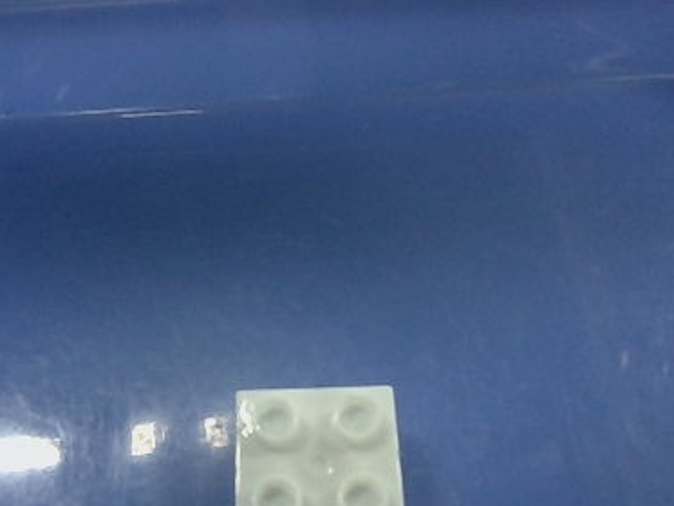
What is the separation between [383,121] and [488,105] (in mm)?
29

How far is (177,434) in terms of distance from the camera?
0.182 m

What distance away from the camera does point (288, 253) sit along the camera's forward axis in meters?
0.209

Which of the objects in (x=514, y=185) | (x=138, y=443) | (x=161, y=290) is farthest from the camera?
(x=514, y=185)

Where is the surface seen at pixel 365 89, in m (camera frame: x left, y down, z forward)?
(-0.008, -0.045, 0.237)

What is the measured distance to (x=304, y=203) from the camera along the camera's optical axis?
0.714ft

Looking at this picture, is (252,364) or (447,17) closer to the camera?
(252,364)

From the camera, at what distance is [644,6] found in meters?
0.232

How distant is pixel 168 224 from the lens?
212mm

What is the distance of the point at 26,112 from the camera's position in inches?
8.92

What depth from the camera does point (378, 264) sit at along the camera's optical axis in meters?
0.209

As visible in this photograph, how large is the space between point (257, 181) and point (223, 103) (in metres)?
0.027

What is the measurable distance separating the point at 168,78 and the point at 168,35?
12mm

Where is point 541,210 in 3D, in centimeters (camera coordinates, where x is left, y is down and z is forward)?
(-5.2, -1.1, 21.9)

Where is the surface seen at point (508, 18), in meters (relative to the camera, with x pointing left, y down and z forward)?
(-0.044, -0.061, 0.229)

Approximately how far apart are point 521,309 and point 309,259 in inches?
2.05

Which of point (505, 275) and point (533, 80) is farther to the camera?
point (533, 80)

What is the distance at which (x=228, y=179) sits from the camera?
221mm

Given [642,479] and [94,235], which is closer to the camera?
[642,479]

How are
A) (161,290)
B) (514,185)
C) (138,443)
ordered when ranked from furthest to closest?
1. (514,185)
2. (161,290)
3. (138,443)

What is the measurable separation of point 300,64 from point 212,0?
0.096ft

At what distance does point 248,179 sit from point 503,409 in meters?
0.087

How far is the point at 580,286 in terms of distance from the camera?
20.8 centimetres
